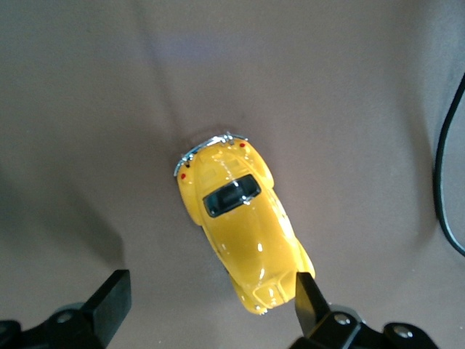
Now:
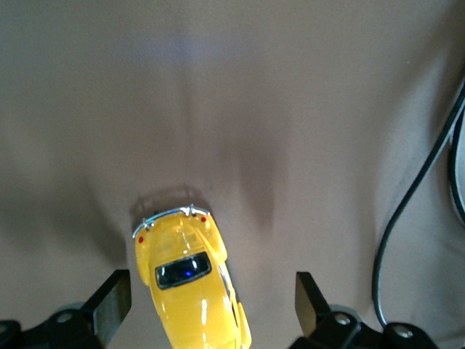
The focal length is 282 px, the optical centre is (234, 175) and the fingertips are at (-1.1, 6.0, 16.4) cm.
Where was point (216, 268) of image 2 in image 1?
[265, 190]
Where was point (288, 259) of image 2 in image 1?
[338, 184]
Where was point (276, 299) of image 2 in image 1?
[332, 229]
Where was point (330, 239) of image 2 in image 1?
[380, 156]
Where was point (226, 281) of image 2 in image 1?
[278, 205]
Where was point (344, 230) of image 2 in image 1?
[393, 143]
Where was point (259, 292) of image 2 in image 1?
[313, 224]
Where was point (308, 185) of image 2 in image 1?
[345, 97]
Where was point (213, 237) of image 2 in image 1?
[256, 162]
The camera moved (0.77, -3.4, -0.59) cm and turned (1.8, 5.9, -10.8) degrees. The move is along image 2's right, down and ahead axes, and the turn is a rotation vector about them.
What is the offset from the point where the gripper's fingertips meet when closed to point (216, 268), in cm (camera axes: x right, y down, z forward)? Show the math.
Match in image 1: (265, 190)
Lens distortion: small
Corrected for the turn = (265, 190) rotated by (-1.8, -5.9, 10.8) degrees = (232, 202)
Parallax in y = 202 - 268 = -66 px
Pixels from centre = 202 - 175 = 27 px
Depth = (focal length · move down - pixels from centre · move ahead) / parallax = (282 · (-3.4) - 27 · (-0.59)) / (-66) = (-958.8 - (-15.93)) / (-66) = -942.87 / (-66) = 14.3 cm
Right of the camera = (x - centre x) · depth / focal length = (216 - 234) · 14.3 / 282 = -0.9 cm
Down from the camera = (y - centre y) · depth / focal length = (268 - 175) · 14.3 / 282 = 4.7 cm
From the fingertips = (right, down, depth) - fingertips = (-0.9, 4.7, 14.3) - (-1.1, 6.0, 16.4) = (0.2, -1.3, -2.1) cm
Between the fingers? maybe
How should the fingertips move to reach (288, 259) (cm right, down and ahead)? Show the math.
Match in image 1: (338, 184)
Lens distortion: small
Corrected for the turn = (338, 184) rotated by (-1.8, -5.9, 10.8) degrees = (302, 209)
Parallax in y = 209 - 259 = -50 px
Pixels from centre = 209 - 175 = 34 px
Depth = (focal length · move down - pixels from centre · move ahead) / parallax = (282 · (-3.4) - 34 · (-0.59)) / (-50) = (-958.8 - (-20.06)) / (-50) = -938.74 / (-50) = 18.8 cm
Right of the camera = (x - centre x) · depth / focal length = (288 - 234) · 18.8 / 282 = 3.6 cm
Down from the camera = (y - centre y) · depth / focal length = (259 - 175) · 18.8 / 282 = 5.6 cm
From the fingertips = (right, down, depth) - fingertips = (3.6, 5.6, 18.8) - (-1.1, 6.0, 16.4) = (4.7, -0.4, 2.4) cm
Between the fingers? no
